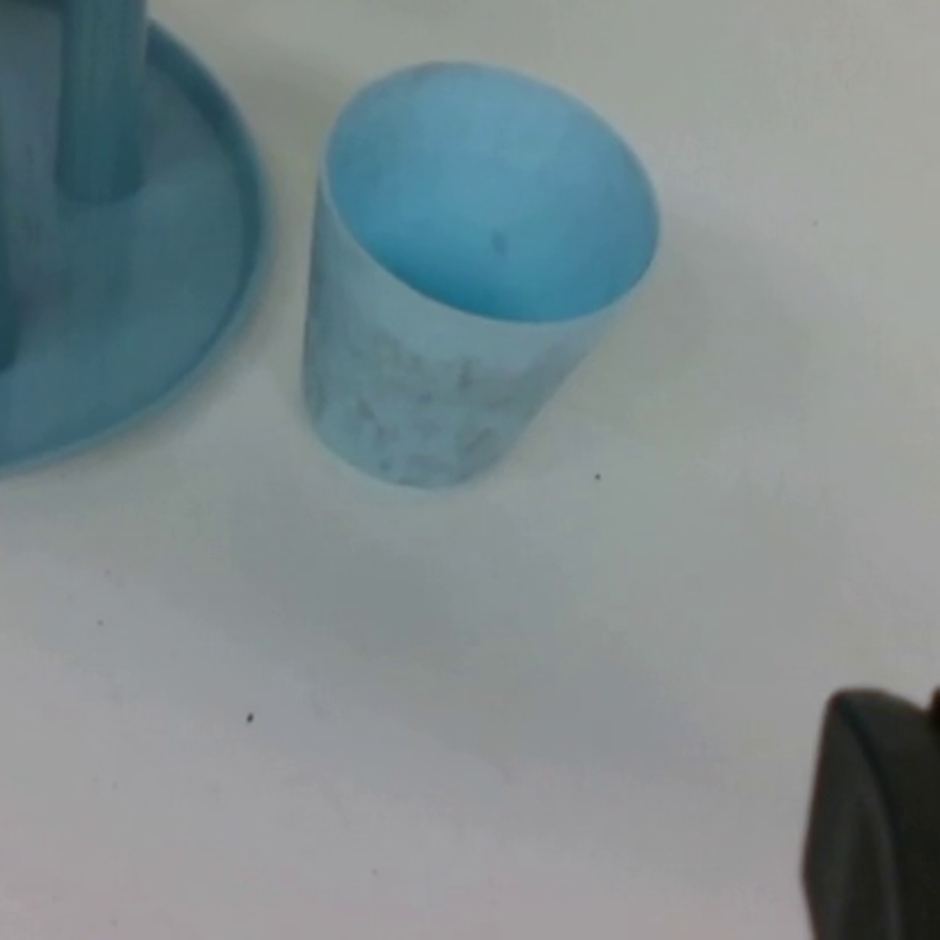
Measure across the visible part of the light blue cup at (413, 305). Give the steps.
Real span ≈ 10.4 cm
Opposite edges: (321, 436), (564, 94)
Span in the image = √((564 - 321)² + (436 - 94)²) = 420 px
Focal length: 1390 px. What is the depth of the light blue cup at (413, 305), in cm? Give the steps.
Distance = focal length × real span / span in the image = 1390 × 10.4 / 420 = 34.4 cm
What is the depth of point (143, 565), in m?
0.334
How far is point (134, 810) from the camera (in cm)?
30.1
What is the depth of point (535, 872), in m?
0.314
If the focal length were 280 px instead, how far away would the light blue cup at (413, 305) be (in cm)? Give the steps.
Distance = focal length × real span / span in the image = 280 × 10.4 / 420 = 6.9 cm
